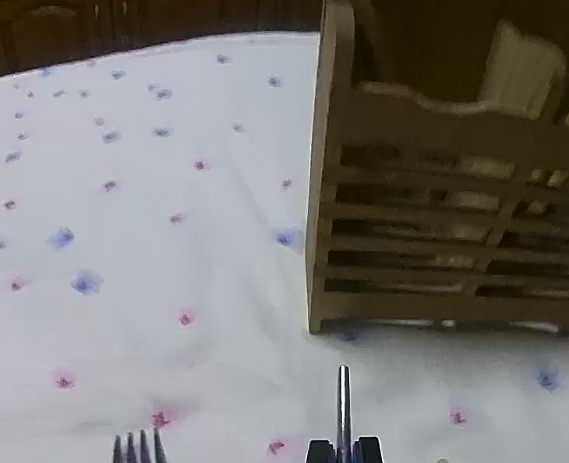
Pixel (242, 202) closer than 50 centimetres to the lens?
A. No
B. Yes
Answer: B
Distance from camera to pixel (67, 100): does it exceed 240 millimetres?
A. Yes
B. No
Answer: A
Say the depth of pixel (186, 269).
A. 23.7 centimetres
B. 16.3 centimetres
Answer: A
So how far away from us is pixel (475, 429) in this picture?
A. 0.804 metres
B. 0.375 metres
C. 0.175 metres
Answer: C
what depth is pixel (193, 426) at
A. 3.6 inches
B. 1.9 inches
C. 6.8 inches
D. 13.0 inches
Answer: C
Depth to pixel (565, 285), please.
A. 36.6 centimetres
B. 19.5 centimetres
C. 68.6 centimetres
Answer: B
